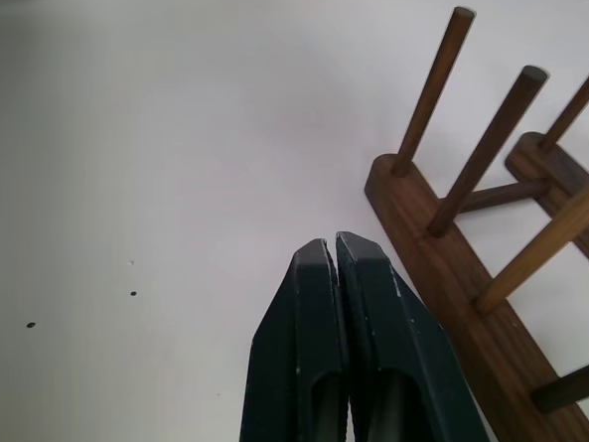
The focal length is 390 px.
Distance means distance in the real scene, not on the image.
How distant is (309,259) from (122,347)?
0.104 metres

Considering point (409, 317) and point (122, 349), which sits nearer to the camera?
point (409, 317)

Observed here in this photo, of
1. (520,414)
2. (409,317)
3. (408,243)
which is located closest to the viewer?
(409,317)

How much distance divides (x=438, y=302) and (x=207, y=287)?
97 millimetres

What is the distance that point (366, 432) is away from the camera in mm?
67

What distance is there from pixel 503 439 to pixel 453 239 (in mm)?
78

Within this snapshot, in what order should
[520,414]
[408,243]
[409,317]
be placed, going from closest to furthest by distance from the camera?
[409,317] → [520,414] → [408,243]

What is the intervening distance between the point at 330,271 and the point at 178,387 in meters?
0.096

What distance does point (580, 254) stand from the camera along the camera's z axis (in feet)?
0.639

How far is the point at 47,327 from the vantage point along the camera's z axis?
0.148 m

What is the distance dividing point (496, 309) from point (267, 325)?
0.115 m

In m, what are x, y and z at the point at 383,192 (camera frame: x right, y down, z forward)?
(0.044, -0.014, 0.191)

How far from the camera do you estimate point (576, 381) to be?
0.118 meters

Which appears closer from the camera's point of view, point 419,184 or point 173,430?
point 173,430

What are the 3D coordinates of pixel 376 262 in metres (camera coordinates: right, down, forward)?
(0.016, 0.008, 0.077)

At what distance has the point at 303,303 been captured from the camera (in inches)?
2.75

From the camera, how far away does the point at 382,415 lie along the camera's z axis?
0.203ft

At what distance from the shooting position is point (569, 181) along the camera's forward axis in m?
0.207

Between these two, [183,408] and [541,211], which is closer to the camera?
[183,408]

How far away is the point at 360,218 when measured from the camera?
19.9cm

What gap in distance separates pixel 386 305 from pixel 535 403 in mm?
102

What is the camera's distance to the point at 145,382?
142 mm

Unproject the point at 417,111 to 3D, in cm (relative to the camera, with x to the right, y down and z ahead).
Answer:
(5.4, -4.8, 17.3)
